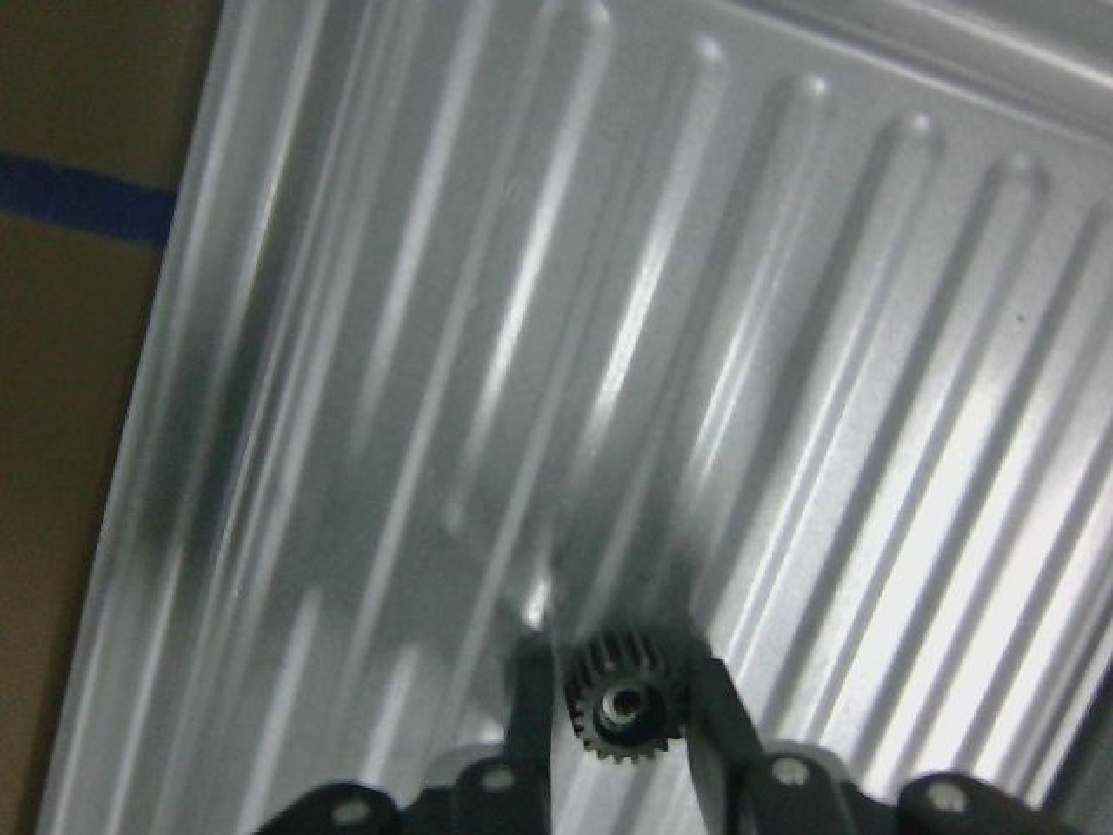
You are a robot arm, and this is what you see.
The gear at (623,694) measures 2.1 cm across.
